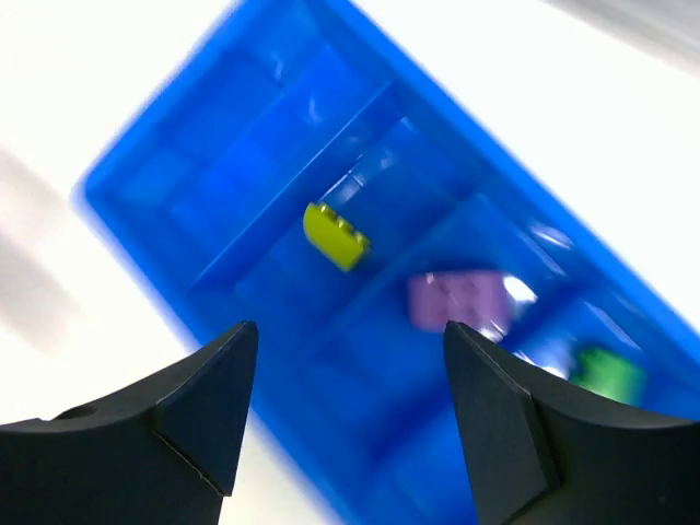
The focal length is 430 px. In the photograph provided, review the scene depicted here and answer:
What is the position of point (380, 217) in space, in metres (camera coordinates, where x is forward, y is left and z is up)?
(0.323, -0.017, 0.038)

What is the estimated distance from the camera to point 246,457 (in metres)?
0.339

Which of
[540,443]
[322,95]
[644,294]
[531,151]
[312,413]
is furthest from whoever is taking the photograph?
[322,95]

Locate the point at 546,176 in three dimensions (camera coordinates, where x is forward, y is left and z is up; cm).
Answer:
(30.6, -13.5, 6.5)

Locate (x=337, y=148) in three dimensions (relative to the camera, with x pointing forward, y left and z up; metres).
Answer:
(0.299, 0.014, 0.083)

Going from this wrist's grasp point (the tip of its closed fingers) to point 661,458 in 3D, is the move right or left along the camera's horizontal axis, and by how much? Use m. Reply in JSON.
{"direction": "right", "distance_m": 0.037}

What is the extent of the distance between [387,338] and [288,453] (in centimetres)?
11.1

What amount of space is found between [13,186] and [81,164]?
0.074 metres

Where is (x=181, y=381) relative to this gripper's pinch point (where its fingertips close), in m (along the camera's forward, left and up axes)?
(-0.058, 0.035, -0.003)

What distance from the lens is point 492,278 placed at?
27.5 centimetres

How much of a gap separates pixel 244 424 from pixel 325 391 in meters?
0.197

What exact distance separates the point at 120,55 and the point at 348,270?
0.283 metres

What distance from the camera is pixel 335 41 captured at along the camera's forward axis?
0.298 meters

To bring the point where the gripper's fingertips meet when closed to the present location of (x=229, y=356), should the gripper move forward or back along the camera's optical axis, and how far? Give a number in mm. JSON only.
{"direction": "back", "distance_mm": 33}

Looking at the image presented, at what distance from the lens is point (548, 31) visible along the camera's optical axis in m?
0.309

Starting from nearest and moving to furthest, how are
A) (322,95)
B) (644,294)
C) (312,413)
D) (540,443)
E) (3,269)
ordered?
(540,443), (644,294), (312,413), (322,95), (3,269)

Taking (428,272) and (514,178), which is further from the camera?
(428,272)

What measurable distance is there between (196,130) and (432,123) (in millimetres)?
172

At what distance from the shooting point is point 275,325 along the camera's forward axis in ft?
1.098

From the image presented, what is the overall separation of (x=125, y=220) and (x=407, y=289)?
0.197 metres

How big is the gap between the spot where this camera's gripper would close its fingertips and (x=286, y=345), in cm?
19.2

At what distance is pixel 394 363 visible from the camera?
31.8 centimetres

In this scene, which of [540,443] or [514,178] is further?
[514,178]

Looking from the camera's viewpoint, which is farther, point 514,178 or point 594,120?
point 594,120

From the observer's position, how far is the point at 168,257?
284mm

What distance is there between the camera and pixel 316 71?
0.336 metres

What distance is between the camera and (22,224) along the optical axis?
38.9cm
